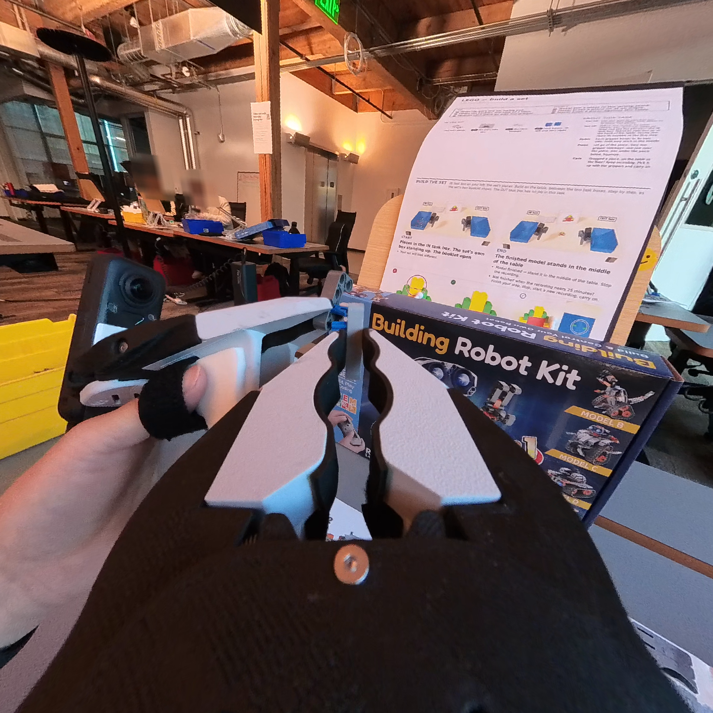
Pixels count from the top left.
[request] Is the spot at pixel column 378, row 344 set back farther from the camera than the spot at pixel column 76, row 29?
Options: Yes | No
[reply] No
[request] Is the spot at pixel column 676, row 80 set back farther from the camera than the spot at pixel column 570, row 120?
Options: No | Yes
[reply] Yes
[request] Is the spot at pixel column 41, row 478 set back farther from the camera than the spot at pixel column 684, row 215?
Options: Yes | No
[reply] No
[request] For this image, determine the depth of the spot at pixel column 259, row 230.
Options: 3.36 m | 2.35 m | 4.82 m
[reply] 2.35 m
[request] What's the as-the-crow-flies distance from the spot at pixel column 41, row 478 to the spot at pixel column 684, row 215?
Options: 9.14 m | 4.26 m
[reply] 4.26 m
